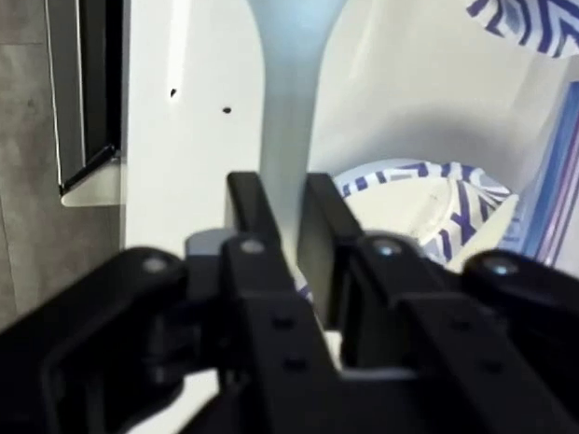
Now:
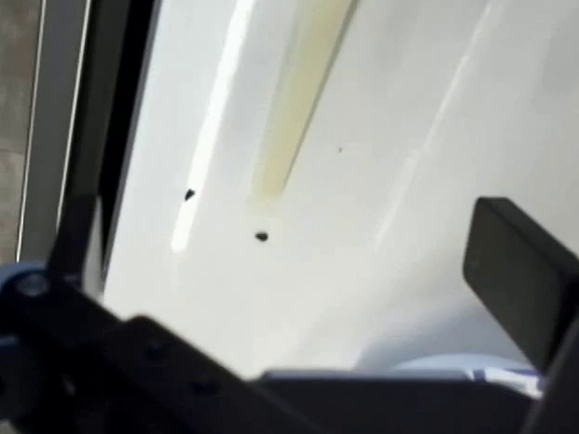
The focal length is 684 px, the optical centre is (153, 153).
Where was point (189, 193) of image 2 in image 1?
[173, 91]
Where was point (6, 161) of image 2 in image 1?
[0, 54]
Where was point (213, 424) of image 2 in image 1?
on the gripper
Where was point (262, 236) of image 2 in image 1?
[227, 110]
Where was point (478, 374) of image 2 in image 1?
[380, 174]
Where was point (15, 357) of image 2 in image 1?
on the gripper
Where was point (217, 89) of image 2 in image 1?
[177, 20]
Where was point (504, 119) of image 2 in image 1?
[375, 4]
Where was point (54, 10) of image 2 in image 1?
out of view
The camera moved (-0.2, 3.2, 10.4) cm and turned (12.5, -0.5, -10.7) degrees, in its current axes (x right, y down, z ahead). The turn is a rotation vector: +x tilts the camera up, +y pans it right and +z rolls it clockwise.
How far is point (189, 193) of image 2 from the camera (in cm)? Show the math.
In image 1: (173, 91)
Lens distortion: small
Without the rotation = (173, 91) rotated by (-12.5, 0.5, 10.7) degrees = (176, 245)
Parallax in y = 245 − 193 = 52 px
Pixels from centre = 245 − 153 = 92 px
Depth = (focal length × move down − pixels from centre × move ahead) ÷ parallax = (684 × 3.2 − 92 × 10.4) ÷ 52 = (2188.8 − 956.8) ÷ 52 = 1232 ÷ 52 = 23.7 cm
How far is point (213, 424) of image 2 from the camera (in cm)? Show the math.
In image 1: it moves with the camera, so can't triangulate
Estimated depth ≈ 7.8 cm
